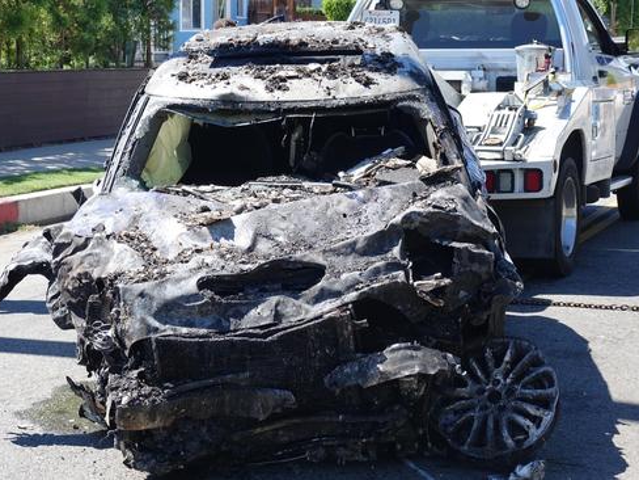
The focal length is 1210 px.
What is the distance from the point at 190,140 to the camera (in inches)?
282

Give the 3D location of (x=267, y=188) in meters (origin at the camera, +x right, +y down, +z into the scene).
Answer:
(-0.26, -0.26, 6.09)

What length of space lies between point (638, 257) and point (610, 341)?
3.02 meters

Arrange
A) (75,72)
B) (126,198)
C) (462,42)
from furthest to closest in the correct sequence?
(75,72) → (462,42) → (126,198)

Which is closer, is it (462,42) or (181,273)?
(181,273)

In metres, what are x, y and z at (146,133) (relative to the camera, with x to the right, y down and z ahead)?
(-0.97, -0.60, 6.73)

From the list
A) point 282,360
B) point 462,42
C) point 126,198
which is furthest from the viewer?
point 462,42

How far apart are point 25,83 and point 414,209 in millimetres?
13994

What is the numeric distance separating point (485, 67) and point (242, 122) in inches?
176

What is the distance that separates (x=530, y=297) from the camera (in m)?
8.89

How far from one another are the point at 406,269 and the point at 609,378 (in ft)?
7.55

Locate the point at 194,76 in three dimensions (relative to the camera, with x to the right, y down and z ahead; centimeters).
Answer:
(-71, -93, 687)

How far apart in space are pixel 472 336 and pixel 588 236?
6.30m

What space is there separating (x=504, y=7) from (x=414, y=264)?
6306mm

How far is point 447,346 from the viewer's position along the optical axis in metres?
5.20

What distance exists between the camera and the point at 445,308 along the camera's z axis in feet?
16.8

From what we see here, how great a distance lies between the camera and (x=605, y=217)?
12.7 metres

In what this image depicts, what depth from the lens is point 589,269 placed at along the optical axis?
999 centimetres

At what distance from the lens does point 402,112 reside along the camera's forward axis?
21.7 feet

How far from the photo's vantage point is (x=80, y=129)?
19.8 meters

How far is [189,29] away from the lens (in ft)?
137

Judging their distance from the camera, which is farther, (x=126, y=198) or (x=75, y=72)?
(x=75, y=72)

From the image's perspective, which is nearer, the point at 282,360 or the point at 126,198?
the point at 282,360
